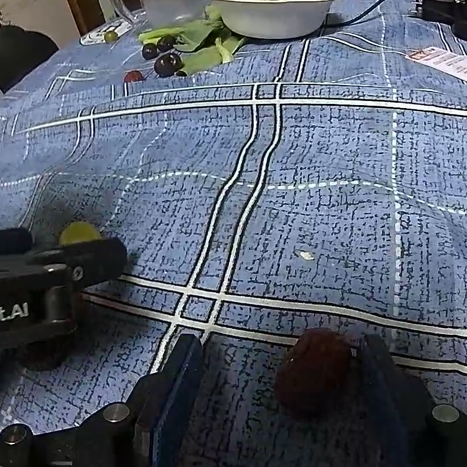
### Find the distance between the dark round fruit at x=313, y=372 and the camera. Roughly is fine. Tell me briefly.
0.11 m from the camera.

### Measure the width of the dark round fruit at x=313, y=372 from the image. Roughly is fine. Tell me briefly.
Roughly 0.02 m.

